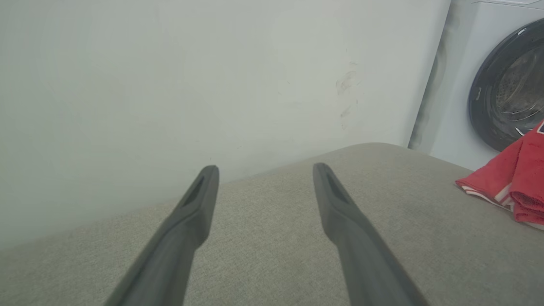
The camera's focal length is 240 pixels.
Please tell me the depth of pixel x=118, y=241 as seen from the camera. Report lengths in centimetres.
24.1
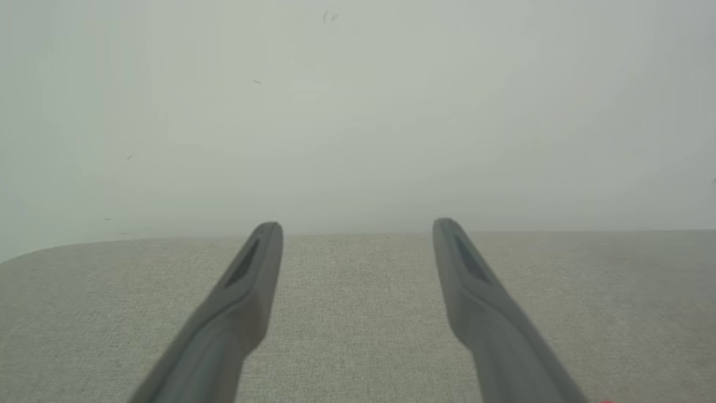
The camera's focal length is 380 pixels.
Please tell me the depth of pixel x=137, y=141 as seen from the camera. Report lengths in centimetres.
60.6
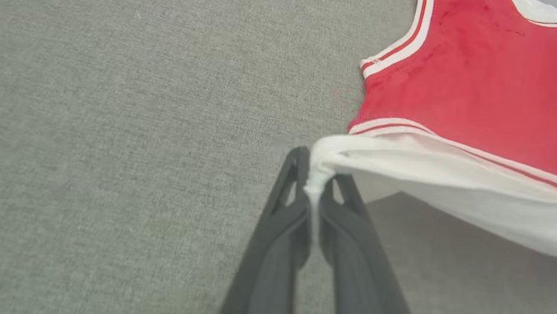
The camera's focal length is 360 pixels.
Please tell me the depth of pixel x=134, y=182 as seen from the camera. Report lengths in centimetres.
19.0
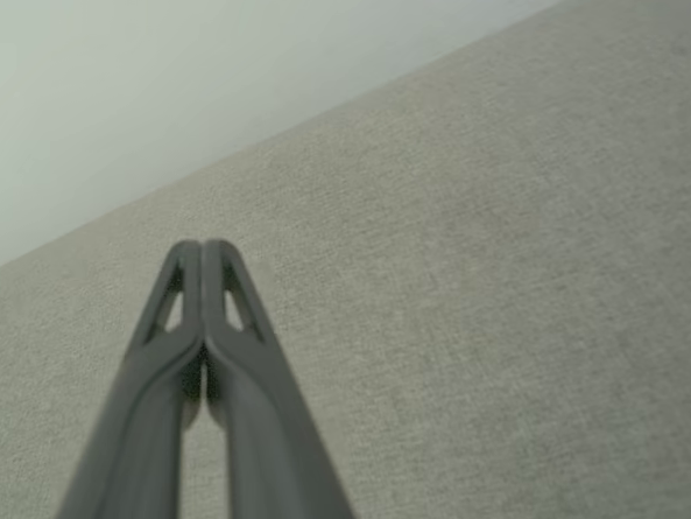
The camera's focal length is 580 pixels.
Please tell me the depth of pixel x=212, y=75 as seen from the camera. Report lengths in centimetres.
60.9
